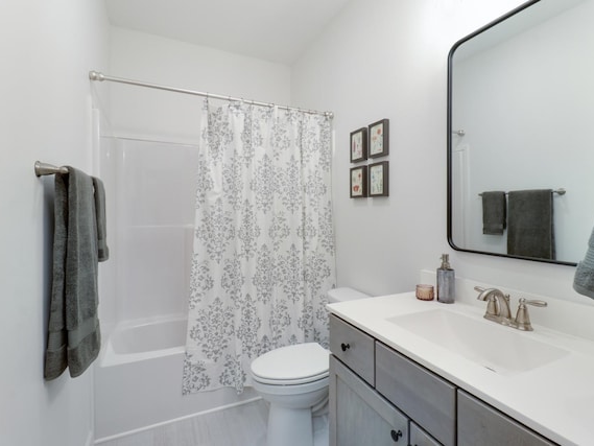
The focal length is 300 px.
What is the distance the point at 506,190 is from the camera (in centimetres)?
112

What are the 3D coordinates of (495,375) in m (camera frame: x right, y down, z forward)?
(0.47, 0.36, 0.69)

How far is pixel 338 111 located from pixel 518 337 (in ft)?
5.56

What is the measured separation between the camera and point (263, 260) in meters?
1.95

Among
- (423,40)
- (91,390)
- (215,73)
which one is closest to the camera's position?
(423,40)

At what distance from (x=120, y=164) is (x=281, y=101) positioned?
59.3 inches

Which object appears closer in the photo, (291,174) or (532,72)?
(532,72)

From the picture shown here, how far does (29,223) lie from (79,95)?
0.85m

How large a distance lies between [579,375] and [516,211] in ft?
1.92

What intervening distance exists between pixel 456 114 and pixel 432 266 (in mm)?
692

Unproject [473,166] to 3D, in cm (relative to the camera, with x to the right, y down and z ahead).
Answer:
(74, -24, 124)

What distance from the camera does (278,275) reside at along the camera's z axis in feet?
6.55

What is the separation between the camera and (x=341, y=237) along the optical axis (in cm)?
212

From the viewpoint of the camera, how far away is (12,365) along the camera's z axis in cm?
79

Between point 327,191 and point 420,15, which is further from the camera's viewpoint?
point 327,191

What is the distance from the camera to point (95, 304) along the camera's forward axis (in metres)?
1.19

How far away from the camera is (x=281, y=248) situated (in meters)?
2.01

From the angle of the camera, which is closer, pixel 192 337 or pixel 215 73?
pixel 192 337

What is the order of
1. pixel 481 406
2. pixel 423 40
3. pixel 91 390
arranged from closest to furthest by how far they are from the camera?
pixel 481 406 < pixel 423 40 < pixel 91 390

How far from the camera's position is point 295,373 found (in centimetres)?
149

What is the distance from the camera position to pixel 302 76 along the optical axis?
267 centimetres

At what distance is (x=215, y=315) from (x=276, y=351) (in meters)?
0.43

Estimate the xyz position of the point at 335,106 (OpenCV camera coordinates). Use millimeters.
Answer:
(279, -836, 2146)
